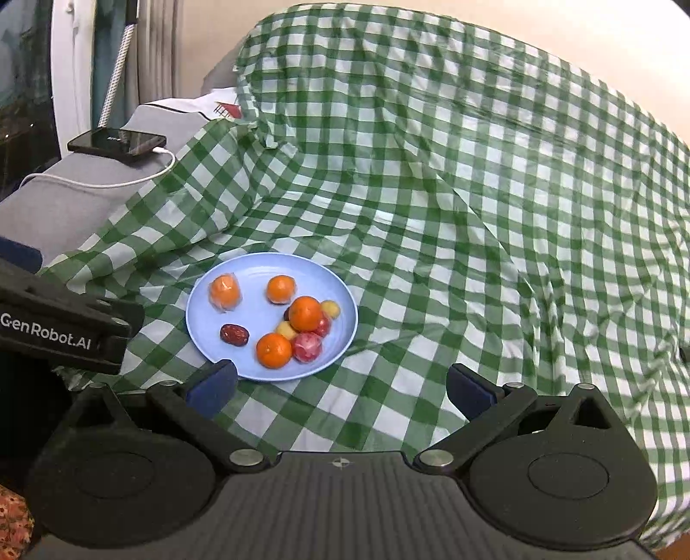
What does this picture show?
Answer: A light blue plate of assorted fruit sits on a green and white checked cloth, with black gripper parts in the foreground and a phone on a grey ledge to the left.
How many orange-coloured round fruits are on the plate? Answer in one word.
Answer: Four
At what distance from the camera does the black phone at x=117, y=141 appear (centimetres)?
Answer: 33.3
Which of the wrapped red fruit at x=307, y=347 and the point at x=445, y=180 is at the greater distance from the camera?
Answer: point at x=445, y=180
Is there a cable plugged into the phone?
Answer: Yes, a white cable.
